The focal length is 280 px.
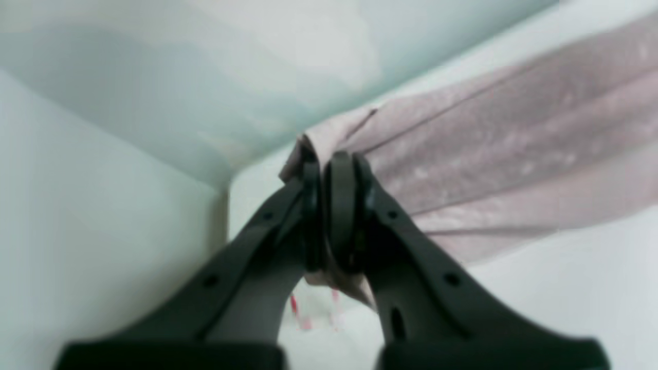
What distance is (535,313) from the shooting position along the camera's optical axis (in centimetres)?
29.8

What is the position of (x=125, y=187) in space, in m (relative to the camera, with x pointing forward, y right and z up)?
(0.494, -0.372, 0.000)

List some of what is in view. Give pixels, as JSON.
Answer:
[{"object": "T-shirt", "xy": [514, 154]}]

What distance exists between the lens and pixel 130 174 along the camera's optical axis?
507mm

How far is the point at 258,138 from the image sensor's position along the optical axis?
0.574 metres

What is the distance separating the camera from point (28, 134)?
39.0cm

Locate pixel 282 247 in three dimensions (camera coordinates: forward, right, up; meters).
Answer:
(0.084, -0.016, -0.018)

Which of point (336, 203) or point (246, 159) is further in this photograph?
point (246, 159)

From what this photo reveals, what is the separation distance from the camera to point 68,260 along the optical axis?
15.51 inches

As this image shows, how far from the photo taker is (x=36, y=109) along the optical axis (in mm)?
406

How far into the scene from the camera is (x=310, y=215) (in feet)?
0.305

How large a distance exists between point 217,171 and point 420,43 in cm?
48.4

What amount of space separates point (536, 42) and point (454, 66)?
0.374 ft

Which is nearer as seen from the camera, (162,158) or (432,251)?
(432,251)

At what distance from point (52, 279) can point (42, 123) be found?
0.231 meters

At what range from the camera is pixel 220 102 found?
485mm

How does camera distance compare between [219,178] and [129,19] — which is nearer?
[129,19]

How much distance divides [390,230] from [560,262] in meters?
0.332
